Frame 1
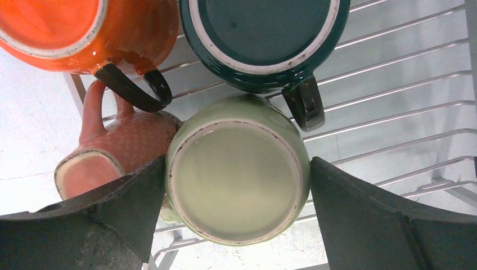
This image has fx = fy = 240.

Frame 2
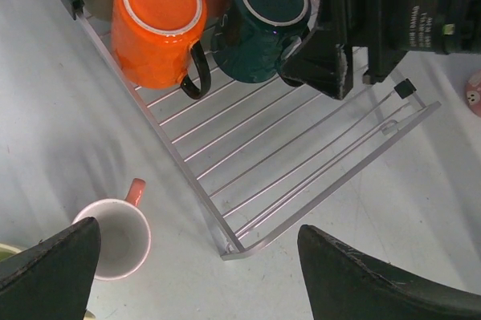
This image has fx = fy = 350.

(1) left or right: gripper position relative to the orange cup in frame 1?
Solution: right
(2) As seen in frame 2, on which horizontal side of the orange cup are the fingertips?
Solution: right
